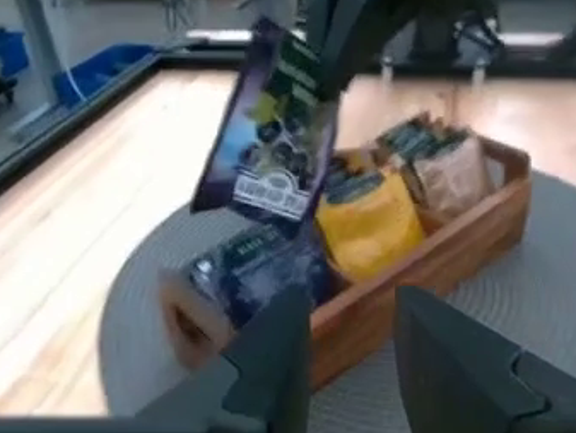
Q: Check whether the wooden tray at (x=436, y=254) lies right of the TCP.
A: Yes
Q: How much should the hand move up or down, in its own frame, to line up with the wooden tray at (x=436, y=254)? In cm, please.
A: 7.5cm down
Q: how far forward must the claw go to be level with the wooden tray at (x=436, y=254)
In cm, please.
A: 19.7cm
